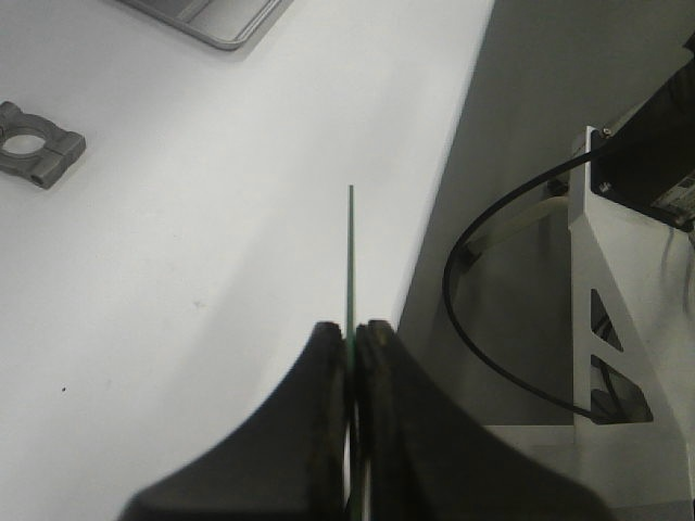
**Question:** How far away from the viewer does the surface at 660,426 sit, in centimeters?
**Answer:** 36.2 cm.

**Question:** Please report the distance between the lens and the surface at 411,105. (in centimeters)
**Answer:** 44.4 cm.

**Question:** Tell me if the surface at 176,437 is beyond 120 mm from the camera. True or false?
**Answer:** True.

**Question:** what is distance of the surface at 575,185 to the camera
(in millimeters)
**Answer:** 469 mm.

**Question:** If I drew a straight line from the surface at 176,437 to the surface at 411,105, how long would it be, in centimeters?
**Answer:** 30.9 cm.

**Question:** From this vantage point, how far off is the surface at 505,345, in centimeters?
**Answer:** 124.5 cm.

